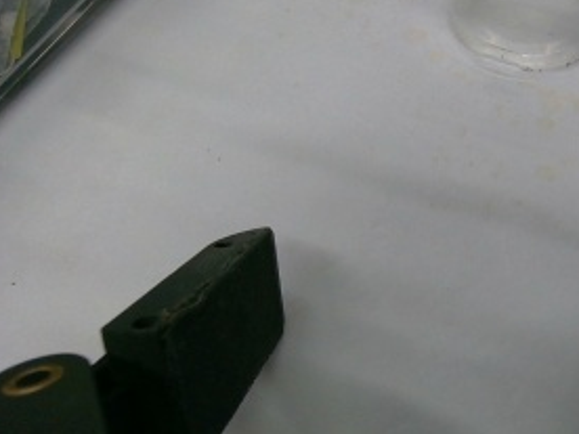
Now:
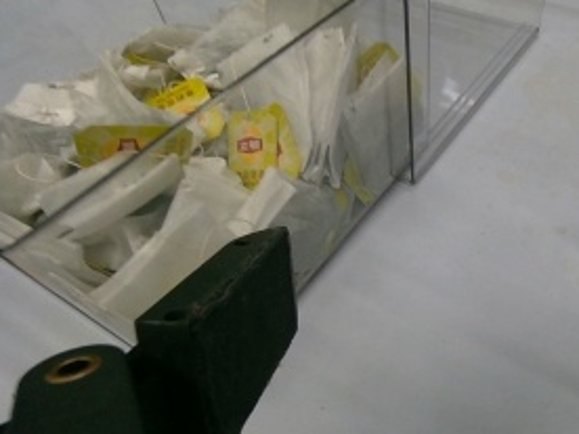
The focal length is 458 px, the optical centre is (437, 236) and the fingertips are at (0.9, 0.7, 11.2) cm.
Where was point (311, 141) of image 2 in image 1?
out of view
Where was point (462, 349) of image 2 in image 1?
[253, 165]
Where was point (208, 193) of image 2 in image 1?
out of view
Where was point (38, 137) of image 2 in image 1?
out of view
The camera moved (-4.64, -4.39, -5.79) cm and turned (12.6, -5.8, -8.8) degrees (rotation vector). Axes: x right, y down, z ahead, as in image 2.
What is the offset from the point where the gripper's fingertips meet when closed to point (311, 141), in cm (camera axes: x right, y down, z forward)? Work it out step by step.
In image 1: out of view, so can't triangulate
Estimated depth ≈ 17.9 cm
Right of the camera = (x - centre x) * depth / focal length = (311 - 437) * 17.9 / 458 = -4.9 cm
Down from the camera = (y - centre y) * depth / focal length = (141 - 236) * 17.9 / 458 = -3.7 cm
From the fingertips = (right, down, depth) - fingertips = (-4.9, -3.7, 17.9) - (0.9, 0.7, 11.2) = (-5.8, -4.4, 6.7) cm
Would closing now pinch that exact spot? no
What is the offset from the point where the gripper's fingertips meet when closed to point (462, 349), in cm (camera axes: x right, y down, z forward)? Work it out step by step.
In image 1: (253, 165)
Lens distortion: small
With the camera's turn undone = (253, 165) rotated by (-12.6, 5.8, 8.8) degrees = (312, 244)
Shift in x = 312 - 462 = -150 px
Pixels from centre = 312 - 437 = -125 px
Depth = (focal length * move right - pixels from centre * move ahead) / shift = (458 * (-4.64) - (-125) * (-5.79)) / (-150) = (-2125.12 - 723.75) / (-150) = -2848.87 / (-150) = 19.0 cm
Right of the camera = (x - centre x) * depth / focal length = (462 - 437) * 19.0 / 458 = 1.0 cm
Down from the camera = (y - centre y) * depth / focal length = (349 - 236) * 19.0 / 458 = 4.7 cm
From the fingertips = (right, down, depth) - fingertips = (1.0, 4.7, 19.0) - (0.9, 0.7, 11.2) = (0.1, 4.0, 7.8) cm
Would closing now pinch that exact spot? no
